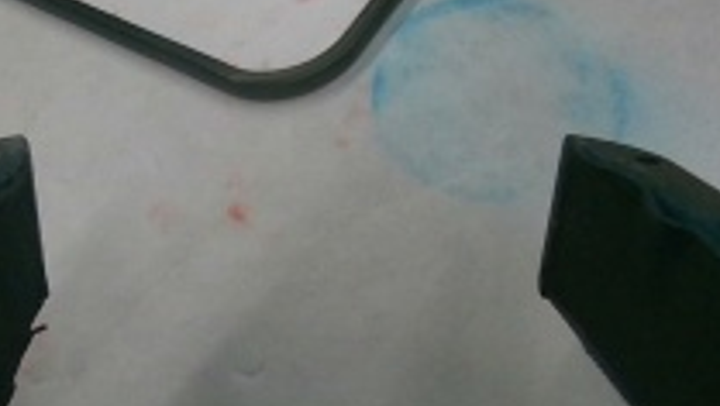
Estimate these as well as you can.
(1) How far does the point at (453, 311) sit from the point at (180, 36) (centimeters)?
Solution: ~8 cm
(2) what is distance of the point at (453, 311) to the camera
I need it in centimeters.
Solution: ~12 cm
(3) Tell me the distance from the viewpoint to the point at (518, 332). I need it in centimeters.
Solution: ~12 cm
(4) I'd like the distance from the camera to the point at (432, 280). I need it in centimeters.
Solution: ~12 cm
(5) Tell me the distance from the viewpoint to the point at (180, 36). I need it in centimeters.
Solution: ~15 cm
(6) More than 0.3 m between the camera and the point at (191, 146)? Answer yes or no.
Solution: no
